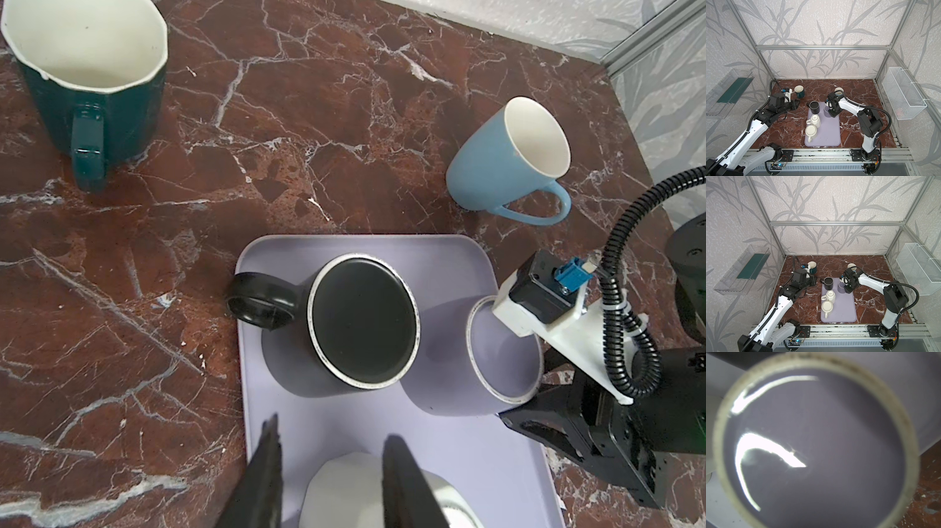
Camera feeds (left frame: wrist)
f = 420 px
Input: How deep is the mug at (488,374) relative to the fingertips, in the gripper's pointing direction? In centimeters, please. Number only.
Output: 16.9
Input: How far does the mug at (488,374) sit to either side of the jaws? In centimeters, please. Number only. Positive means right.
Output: 11.6
